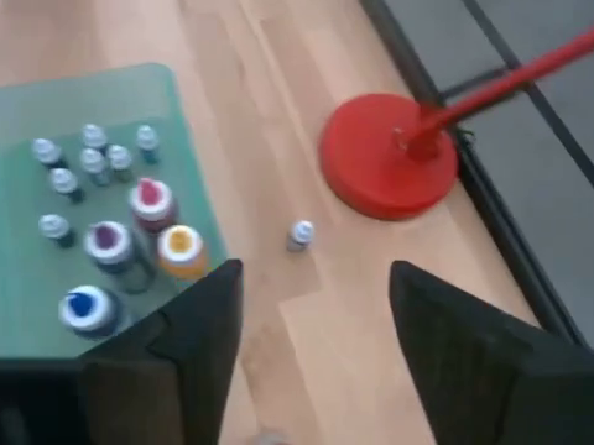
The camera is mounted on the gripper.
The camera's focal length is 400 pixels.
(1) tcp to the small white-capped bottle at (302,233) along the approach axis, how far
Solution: 0.235 metres
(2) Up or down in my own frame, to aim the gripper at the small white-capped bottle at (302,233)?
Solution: down
